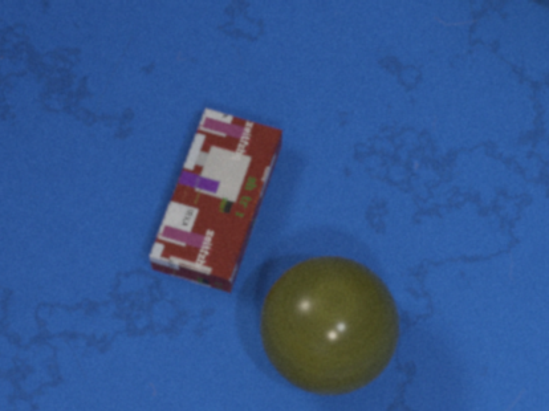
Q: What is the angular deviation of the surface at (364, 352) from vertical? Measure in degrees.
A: 41
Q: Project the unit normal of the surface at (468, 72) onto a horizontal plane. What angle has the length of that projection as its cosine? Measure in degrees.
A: 90
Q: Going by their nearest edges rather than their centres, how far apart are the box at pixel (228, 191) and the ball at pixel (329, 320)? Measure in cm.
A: 2.1
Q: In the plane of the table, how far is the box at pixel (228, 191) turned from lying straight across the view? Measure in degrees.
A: 73
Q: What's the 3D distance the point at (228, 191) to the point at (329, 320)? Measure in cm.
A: 9.2
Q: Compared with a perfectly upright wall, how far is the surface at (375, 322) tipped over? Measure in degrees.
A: 51
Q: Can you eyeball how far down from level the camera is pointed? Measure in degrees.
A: 65
